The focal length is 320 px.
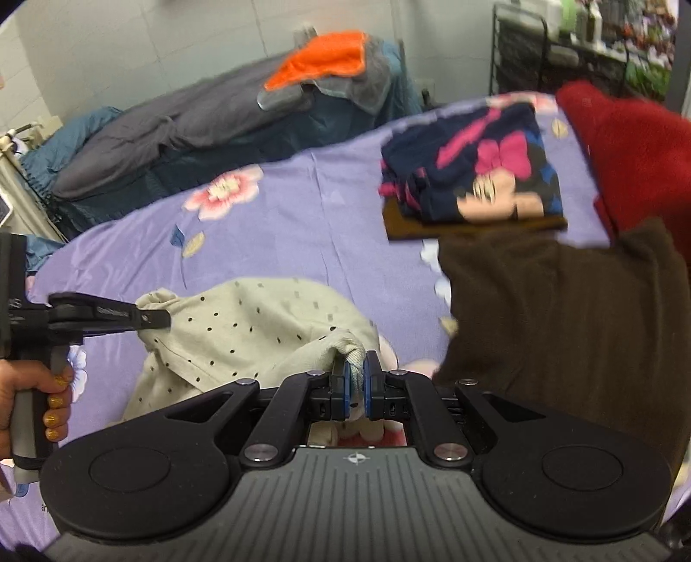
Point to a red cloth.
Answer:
[631,146]

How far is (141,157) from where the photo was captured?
82.7 centimetres

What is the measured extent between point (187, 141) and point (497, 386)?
0.96 meters

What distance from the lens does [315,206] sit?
446 mm

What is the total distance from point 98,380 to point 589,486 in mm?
475

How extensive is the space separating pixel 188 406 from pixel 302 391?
3.1 cm

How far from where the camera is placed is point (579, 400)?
15.4 centimetres

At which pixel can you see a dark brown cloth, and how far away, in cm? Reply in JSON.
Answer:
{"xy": [561, 324], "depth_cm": 18.2}

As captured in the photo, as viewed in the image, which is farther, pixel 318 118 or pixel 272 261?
pixel 318 118

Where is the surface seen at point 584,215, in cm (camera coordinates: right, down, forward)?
(27.3, -8.0, 31.4)

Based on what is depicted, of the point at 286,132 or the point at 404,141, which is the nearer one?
the point at 404,141

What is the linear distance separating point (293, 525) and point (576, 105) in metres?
0.55

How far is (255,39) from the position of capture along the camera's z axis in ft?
3.58

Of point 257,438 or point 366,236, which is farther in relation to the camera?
point 366,236

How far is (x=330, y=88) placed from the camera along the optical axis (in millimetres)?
680

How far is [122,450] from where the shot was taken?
0.153ft

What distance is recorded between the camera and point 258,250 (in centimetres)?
41.1

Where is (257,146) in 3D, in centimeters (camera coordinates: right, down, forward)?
(-27.1, -37.1, 80.1)

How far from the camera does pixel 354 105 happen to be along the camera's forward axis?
0.73 m

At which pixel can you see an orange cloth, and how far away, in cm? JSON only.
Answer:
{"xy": [319, 60], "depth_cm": 71.6}

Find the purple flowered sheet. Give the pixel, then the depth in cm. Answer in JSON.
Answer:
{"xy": [302, 216], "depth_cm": 43.9}
